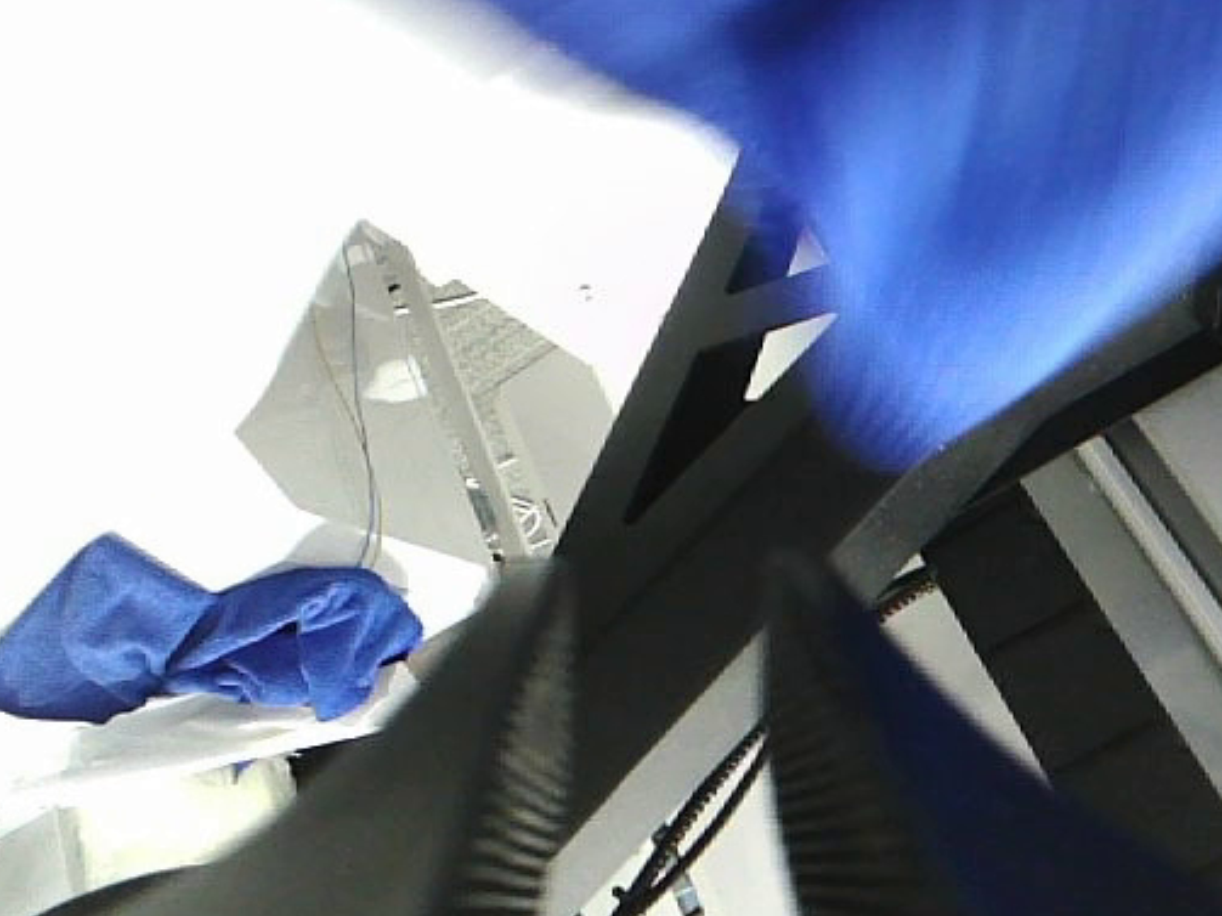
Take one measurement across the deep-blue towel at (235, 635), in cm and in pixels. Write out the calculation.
Real size: about 24.6 cm
Opposite edges: (12, 623), (415, 645)
Size in pixels = sqrt((415 - 12)^2 + (645 - 623)^2) = 404 px
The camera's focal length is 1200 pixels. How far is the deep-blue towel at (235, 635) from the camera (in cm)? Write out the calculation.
Depth = focal length * real size / size in pixels = 1200 * 24.6 / 404 = 73.1 cm
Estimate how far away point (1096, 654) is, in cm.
32.9
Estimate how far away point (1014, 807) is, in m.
0.07
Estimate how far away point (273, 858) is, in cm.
6.9
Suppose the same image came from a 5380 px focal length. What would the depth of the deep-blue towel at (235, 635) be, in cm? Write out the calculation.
Depth = focal length * real size / size in pixels = 5380 * 24.6 / 404 = 327.6 cm
